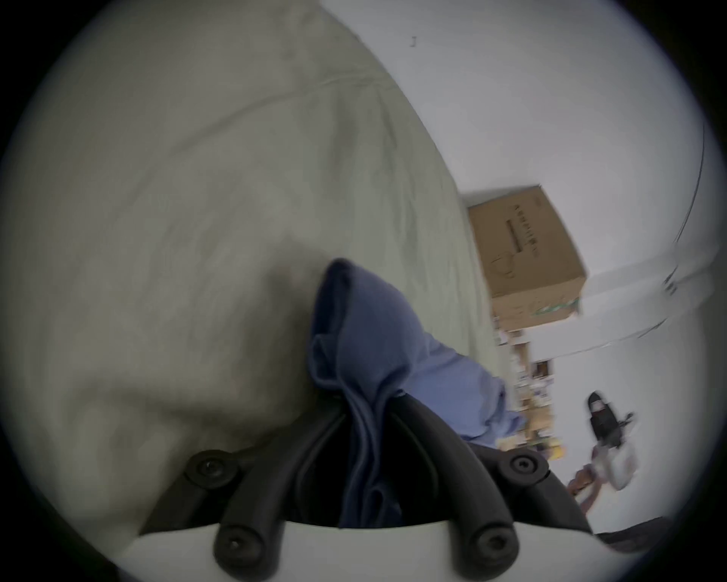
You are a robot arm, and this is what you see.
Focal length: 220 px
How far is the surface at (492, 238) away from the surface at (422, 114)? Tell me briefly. roughly 0.691 metres
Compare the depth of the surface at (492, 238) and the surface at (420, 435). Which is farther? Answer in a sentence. The surface at (492, 238) is the farther one.
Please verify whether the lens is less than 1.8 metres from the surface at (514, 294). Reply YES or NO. YES
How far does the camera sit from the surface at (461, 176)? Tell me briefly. 0.937 metres, roughly.
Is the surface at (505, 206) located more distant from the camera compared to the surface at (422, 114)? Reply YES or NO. YES
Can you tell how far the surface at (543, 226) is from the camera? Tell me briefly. Estimated at 0.793 metres.
